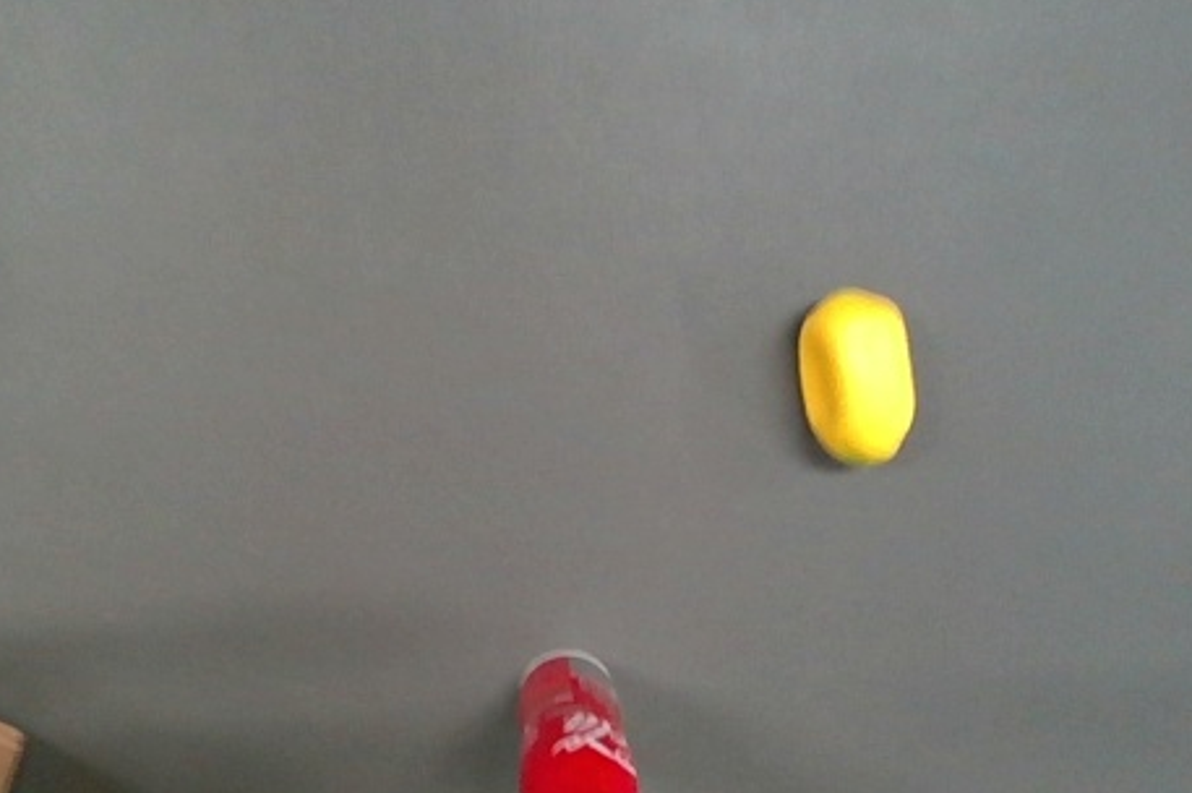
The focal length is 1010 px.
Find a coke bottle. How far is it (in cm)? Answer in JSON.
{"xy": [580, 786], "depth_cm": 41.3}
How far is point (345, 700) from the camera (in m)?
0.542
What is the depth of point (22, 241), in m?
0.489
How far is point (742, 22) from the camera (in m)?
0.470
